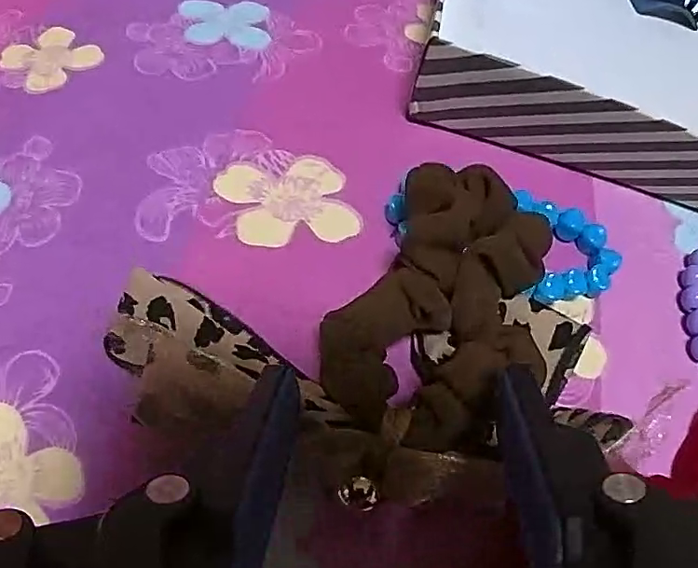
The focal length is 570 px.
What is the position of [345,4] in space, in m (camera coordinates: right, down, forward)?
(-0.003, -0.120, 0.226)

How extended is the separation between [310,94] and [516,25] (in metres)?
0.109

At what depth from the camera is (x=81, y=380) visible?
0.140m

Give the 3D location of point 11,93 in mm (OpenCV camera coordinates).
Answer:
(-128, -67, 180)

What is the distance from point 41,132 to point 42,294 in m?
0.063

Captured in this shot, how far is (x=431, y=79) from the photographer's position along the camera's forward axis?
0.581ft

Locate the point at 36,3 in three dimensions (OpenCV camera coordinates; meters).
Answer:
(-0.141, -0.118, 0.203)

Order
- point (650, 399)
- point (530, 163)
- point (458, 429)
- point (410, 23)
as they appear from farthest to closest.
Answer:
point (410, 23)
point (530, 163)
point (650, 399)
point (458, 429)

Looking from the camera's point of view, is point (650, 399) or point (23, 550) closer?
point (23, 550)

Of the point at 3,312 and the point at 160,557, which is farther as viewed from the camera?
the point at 3,312

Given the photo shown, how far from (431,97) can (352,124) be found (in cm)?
2.9

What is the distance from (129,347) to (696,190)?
201 mm

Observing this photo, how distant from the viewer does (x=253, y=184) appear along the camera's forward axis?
0.176 meters

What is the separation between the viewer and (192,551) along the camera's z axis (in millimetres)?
72

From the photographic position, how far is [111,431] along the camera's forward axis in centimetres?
13.5

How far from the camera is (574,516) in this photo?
73 mm

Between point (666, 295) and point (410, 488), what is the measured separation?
119 millimetres

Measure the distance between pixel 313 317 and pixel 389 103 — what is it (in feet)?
0.292

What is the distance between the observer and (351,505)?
130mm

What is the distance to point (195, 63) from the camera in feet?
0.647

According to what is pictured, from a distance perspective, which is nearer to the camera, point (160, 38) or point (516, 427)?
point (516, 427)

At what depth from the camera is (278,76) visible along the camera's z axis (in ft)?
0.655

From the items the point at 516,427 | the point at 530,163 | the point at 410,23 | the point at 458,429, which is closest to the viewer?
the point at 516,427
